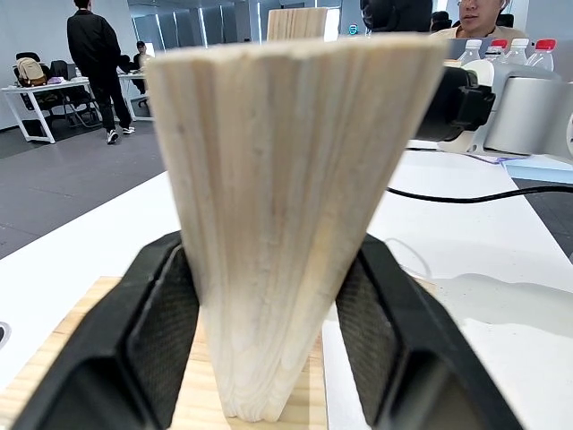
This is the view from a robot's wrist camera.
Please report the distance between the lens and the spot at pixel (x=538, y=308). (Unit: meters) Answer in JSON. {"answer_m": 0.260}
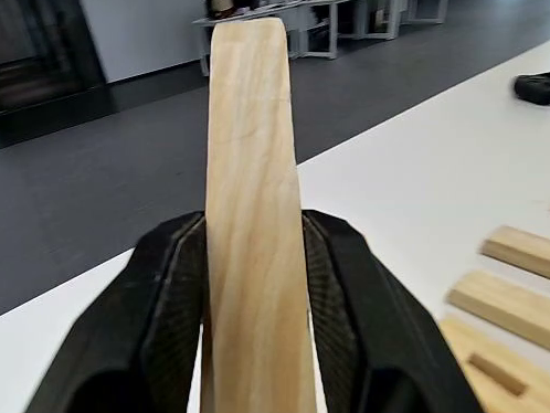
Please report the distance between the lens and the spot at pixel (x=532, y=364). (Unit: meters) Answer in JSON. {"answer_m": 0.232}
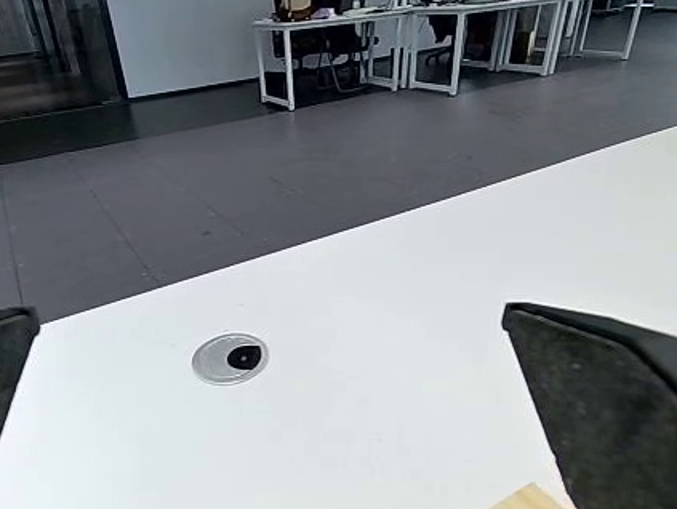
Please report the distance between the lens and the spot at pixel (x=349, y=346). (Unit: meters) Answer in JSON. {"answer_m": 0.374}
